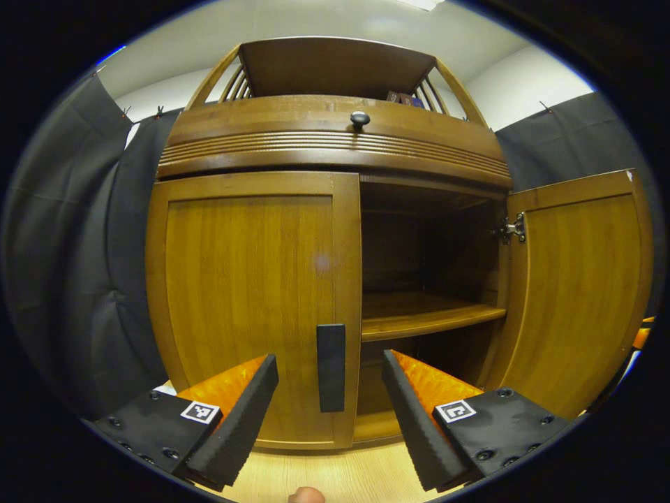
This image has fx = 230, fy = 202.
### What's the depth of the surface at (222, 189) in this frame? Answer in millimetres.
228mm

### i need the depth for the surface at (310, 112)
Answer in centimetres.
24.4cm

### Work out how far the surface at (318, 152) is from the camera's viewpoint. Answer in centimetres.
23.9cm

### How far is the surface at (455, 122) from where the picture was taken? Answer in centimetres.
26.9cm

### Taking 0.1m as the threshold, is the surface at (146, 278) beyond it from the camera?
Yes

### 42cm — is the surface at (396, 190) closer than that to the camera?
Yes

